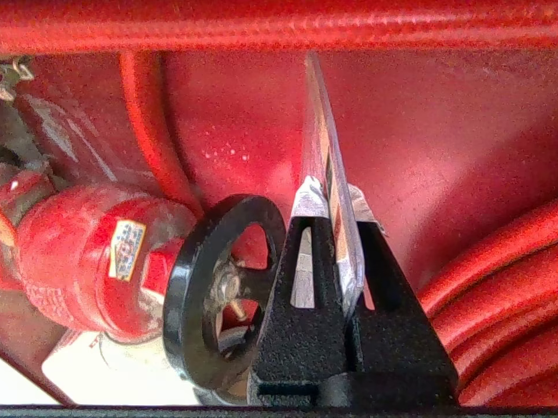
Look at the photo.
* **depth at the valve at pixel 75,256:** 22 cm
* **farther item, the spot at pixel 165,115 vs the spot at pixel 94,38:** the spot at pixel 165,115
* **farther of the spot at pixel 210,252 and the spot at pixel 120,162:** the spot at pixel 120,162
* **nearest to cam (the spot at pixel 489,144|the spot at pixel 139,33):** the spot at pixel 139,33
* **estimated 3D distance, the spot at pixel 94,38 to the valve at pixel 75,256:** 13 cm
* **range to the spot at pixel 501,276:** 19 cm
